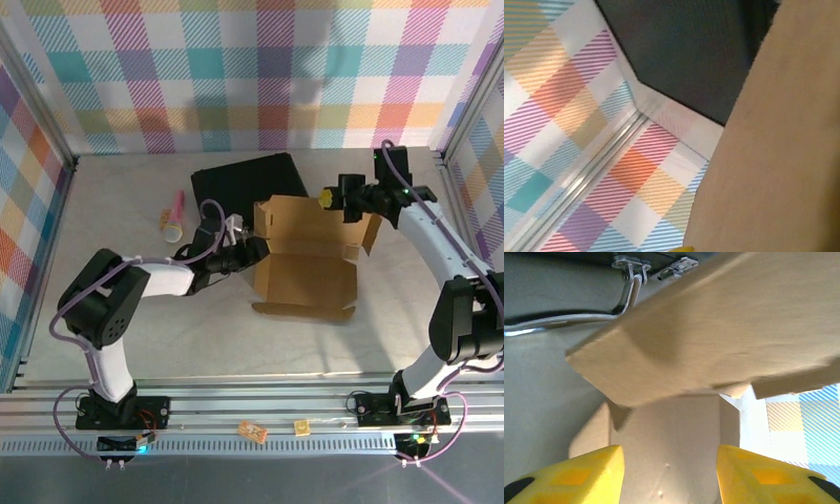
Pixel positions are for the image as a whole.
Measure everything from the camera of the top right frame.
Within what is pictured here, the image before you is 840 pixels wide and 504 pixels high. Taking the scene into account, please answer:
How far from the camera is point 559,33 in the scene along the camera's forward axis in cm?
54.6

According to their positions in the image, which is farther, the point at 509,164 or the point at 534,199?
the point at 534,199

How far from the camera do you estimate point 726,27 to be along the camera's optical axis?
0.859 feet

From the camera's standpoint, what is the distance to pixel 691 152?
0.898 meters

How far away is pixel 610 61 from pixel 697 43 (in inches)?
16.38

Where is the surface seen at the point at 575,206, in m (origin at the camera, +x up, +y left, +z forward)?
(-0.190, 0.228, 0.867)

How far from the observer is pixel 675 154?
2.950ft

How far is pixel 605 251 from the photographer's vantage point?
82.1 cm

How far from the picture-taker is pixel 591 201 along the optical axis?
0.870 metres

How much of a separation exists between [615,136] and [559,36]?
0.389 meters

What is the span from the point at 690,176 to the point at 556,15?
1.624 ft

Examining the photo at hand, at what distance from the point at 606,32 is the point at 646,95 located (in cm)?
16.4

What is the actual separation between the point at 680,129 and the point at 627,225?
0.260m

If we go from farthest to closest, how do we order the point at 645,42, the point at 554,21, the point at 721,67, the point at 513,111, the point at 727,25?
1. the point at 513,111
2. the point at 554,21
3. the point at 645,42
4. the point at 721,67
5. the point at 727,25

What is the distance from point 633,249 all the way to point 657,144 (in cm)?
25.7

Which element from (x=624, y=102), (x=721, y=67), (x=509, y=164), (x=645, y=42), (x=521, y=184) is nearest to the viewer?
(x=721, y=67)

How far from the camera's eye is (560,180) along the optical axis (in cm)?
81.9

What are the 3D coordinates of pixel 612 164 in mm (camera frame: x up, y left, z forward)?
(-96, 146, 901)

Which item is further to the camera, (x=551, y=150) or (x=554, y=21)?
(x=551, y=150)

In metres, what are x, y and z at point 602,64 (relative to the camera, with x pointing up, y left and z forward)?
(0.114, 0.128, 0.680)

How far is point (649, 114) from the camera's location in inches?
33.65

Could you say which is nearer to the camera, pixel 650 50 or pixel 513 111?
pixel 650 50

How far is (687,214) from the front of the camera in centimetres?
84.0
